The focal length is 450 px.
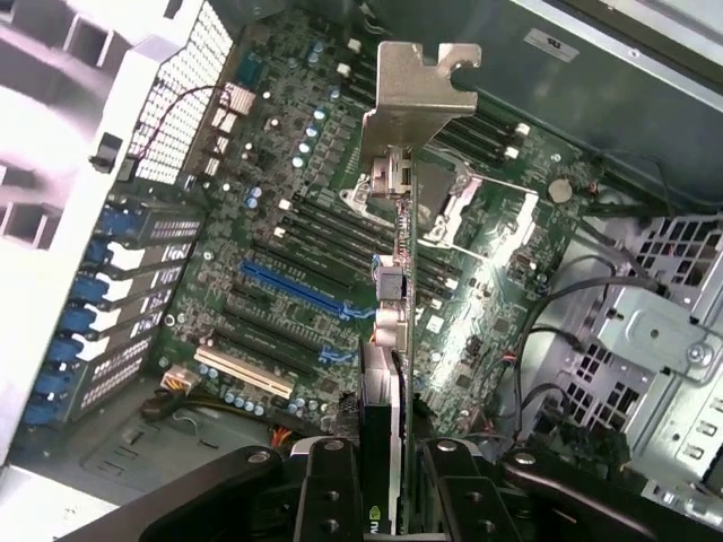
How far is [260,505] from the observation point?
95 mm

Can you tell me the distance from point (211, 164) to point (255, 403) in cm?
20.2

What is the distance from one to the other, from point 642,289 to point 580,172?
119 mm

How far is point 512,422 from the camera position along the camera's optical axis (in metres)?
0.385

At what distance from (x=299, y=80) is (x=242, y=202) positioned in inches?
4.27

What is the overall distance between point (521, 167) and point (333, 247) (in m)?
0.169

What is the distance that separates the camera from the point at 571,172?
0.369 metres

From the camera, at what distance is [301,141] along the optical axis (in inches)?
14.21

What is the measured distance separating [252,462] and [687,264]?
0.354 meters

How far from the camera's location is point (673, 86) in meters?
0.231

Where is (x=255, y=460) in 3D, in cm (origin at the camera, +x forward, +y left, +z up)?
(9.8, 2.3, -4.1)

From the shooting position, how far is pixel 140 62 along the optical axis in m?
0.209

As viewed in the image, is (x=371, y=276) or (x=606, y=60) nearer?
(x=606, y=60)

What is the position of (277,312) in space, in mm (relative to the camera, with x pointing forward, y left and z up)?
(376, 70, -30)

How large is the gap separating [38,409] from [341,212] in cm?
24.2

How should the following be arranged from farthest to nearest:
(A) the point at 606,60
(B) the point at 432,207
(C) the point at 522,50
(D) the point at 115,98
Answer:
(B) the point at 432,207, (C) the point at 522,50, (A) the point at 606,60, (D) the point at 115,98

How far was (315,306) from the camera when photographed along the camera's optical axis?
375 millimetres

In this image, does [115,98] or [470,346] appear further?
[470,346]

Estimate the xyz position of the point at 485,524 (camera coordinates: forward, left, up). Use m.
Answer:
(0.074, -0.021, -0.042)

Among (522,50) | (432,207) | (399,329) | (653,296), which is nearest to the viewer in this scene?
(399,329)

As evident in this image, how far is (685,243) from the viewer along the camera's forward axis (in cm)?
33.8

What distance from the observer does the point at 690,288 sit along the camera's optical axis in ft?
1.025

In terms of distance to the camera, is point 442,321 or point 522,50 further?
point 442,321
